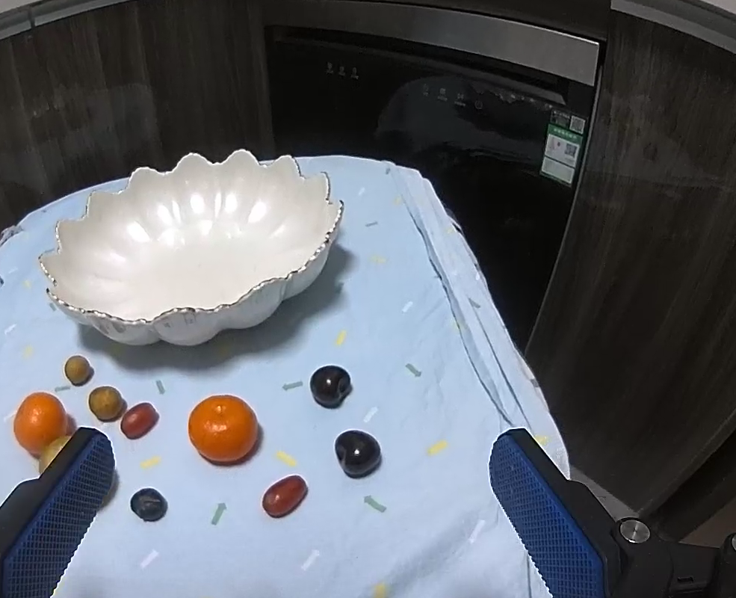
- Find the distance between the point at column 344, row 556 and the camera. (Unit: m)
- about 0.230 meters
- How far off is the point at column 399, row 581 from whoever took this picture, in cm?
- about 21.7 centimeters
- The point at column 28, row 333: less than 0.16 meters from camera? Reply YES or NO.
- NO
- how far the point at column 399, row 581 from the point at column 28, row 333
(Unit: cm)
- about 39.2 centimeters
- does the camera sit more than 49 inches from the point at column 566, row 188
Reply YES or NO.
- NO
